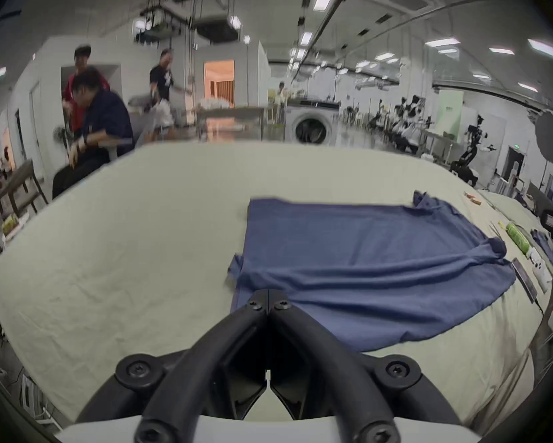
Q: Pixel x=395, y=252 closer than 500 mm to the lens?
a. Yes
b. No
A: a
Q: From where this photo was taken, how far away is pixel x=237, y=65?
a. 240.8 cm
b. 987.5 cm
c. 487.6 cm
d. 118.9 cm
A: c
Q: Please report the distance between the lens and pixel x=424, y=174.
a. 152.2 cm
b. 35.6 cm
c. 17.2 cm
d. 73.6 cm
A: d
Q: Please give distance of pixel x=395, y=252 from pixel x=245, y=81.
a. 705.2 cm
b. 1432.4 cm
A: a
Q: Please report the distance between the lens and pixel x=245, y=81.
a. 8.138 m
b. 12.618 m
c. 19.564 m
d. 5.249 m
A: d
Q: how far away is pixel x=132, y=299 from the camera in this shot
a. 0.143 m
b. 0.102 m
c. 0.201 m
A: c
